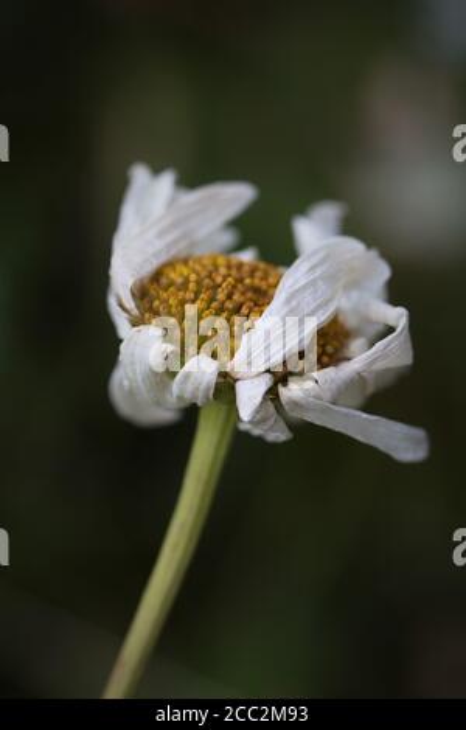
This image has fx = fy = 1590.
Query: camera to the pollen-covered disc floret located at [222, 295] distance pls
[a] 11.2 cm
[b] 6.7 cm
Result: a
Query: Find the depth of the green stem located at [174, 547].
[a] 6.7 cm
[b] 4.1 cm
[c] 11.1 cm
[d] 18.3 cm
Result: c
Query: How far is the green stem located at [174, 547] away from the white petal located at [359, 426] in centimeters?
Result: 1.6 cm
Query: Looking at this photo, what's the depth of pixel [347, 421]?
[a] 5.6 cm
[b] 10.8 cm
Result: b
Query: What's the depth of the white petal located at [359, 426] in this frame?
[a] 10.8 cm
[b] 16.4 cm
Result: a
